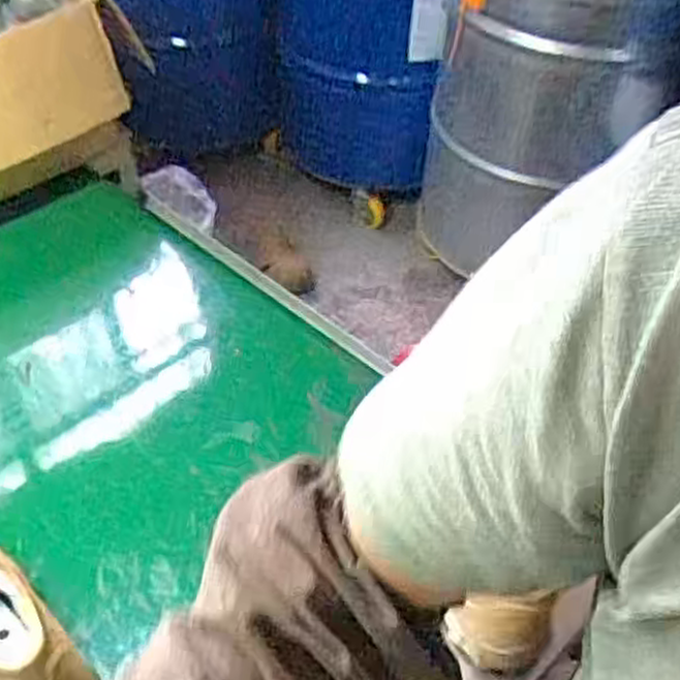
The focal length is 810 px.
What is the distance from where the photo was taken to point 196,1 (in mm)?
2051

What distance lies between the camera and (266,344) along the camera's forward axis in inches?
40.67

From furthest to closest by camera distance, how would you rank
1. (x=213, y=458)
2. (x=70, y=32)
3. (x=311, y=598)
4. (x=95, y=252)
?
1. (x=95, y=252)
2. (x=70, y=32)
3. (x=213, y=458)
4. (x=311, y=598)

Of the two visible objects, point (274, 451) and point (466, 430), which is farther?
point (274, 451)

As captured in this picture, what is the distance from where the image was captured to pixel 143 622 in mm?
793

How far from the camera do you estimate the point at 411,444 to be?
0.30 metres

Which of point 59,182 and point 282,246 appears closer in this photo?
point 59,182

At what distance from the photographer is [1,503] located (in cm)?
84.8

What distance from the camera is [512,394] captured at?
24.5 centimetres

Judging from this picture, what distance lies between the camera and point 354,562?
1.164 ft

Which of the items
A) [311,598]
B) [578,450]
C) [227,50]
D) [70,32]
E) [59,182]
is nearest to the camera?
[578,450]

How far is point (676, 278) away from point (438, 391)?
0.363ft

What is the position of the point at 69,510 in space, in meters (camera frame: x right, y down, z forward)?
(-0.290, 0.184, 0.858)

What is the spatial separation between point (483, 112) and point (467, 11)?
0.633ft

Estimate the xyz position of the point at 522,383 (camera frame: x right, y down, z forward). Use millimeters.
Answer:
(54, 14, 241)

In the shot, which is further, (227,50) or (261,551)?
(227,50)

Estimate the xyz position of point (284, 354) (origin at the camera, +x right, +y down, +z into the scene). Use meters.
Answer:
(-0.071, 0.021, 1.040)

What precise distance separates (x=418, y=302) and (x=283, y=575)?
72.01 inches

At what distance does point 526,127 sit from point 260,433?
0.98 metres

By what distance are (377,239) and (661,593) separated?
6.615 ft

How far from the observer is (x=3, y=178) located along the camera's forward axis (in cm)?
121.3

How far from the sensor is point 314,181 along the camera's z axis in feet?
6.84

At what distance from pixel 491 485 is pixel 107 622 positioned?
63.8 centimetres
